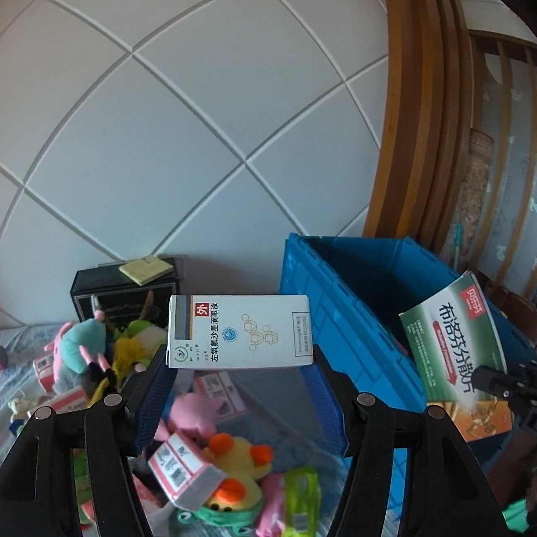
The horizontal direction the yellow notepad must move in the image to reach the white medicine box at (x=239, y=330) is right.
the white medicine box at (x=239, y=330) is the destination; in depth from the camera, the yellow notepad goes closer
